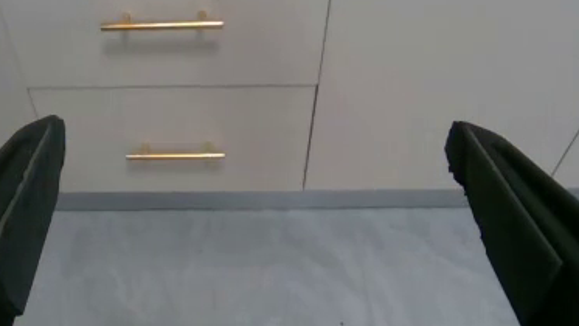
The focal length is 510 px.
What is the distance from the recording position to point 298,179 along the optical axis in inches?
35.25

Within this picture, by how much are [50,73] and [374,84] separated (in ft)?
1.53

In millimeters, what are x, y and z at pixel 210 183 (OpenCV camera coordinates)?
(-141, 36, 883)

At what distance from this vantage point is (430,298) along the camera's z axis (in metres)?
0.85

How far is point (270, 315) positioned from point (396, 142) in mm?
344

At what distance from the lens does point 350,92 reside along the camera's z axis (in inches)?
30.10

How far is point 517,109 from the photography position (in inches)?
32.70

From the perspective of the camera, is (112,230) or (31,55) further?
(112,230)

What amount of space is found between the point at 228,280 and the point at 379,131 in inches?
13.49

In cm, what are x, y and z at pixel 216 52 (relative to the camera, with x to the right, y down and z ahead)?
(-10.0, -15.1, 67.8)

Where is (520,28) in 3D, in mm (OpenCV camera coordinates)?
(308, -182, 718)

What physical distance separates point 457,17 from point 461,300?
442mm

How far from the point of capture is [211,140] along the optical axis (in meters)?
0.81

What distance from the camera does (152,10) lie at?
0.62m

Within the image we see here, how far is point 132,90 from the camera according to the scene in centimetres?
71.1

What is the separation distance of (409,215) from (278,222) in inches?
9.38

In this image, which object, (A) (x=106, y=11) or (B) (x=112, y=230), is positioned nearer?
(A) (x=106, y=11)

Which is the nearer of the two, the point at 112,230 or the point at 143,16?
the point at 143,16

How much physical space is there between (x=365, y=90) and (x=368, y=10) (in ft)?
0.45

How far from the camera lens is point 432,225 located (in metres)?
0.94

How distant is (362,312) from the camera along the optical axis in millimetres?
823
